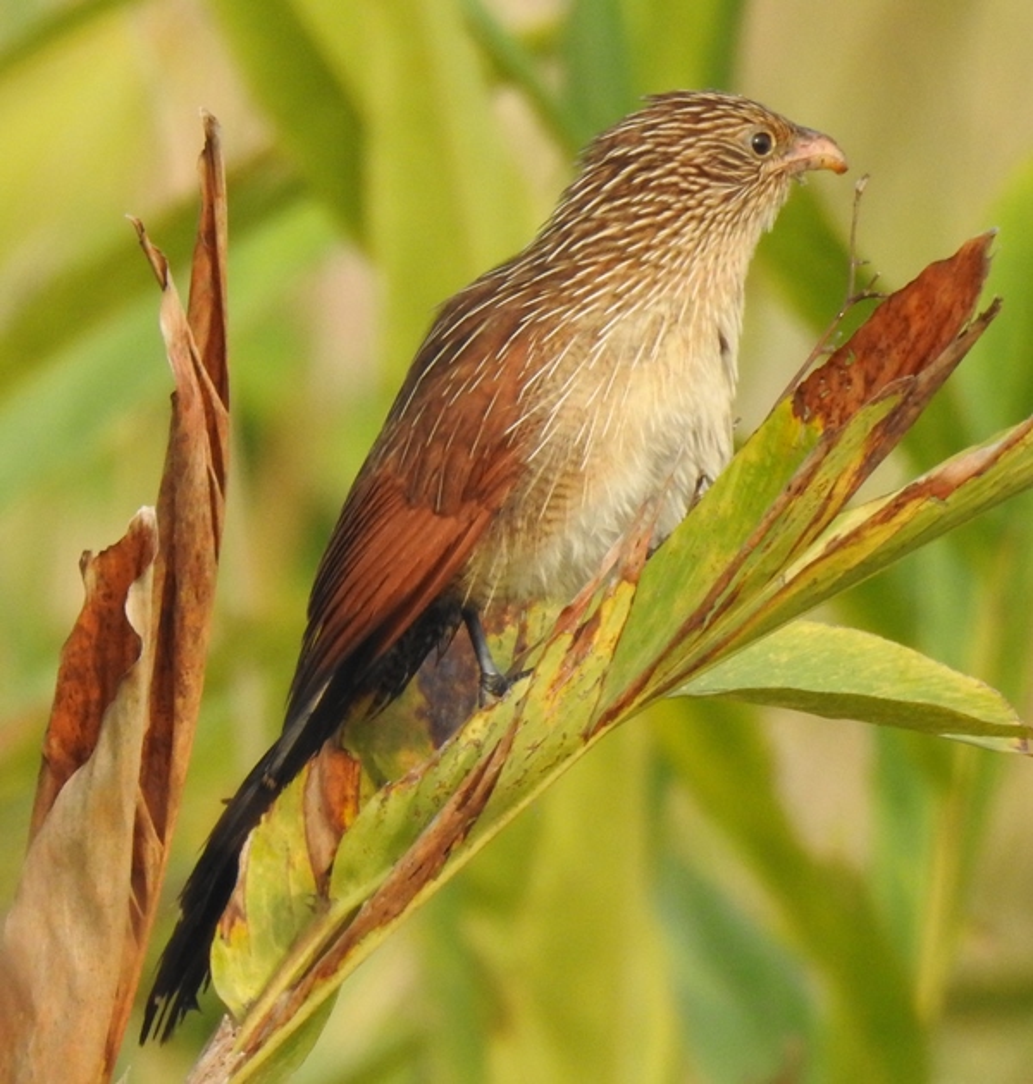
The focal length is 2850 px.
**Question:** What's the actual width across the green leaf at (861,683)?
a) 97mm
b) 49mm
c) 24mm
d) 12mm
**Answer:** c

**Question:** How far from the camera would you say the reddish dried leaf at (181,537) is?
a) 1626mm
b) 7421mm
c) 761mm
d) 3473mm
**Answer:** c

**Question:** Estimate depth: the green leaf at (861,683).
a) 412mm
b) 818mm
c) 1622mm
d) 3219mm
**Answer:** b

